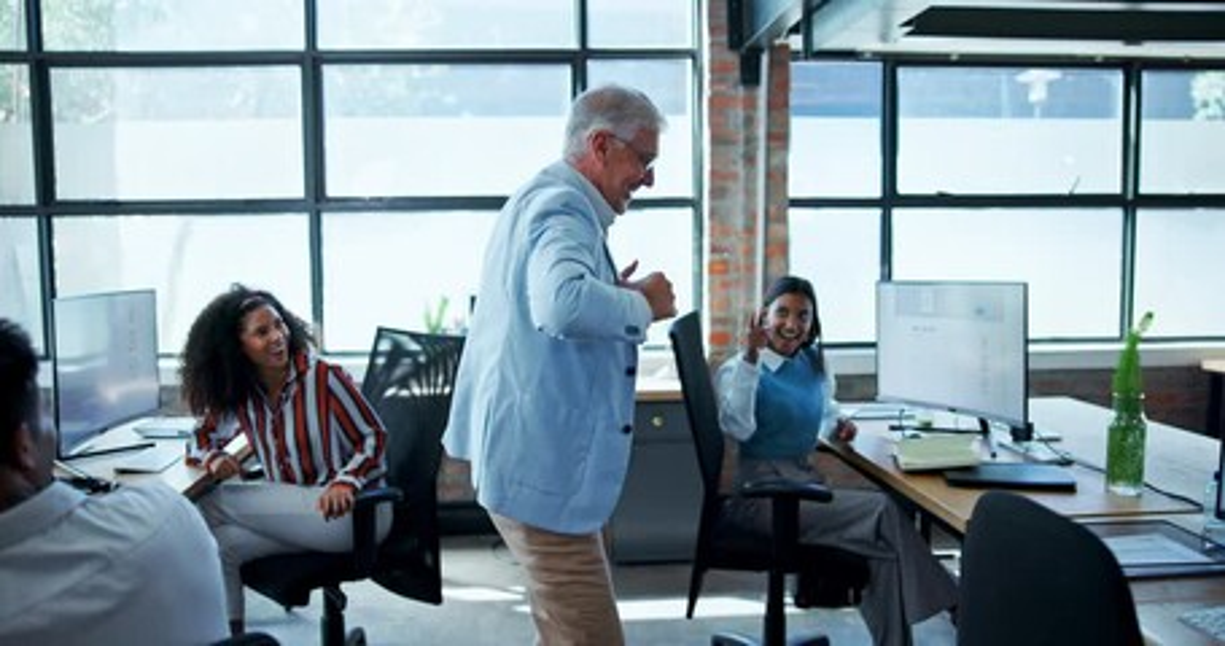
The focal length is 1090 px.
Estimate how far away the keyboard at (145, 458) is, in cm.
280.9
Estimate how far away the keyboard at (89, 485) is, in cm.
248.1
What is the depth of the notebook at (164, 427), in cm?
324.9
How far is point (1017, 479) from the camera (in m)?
2.46
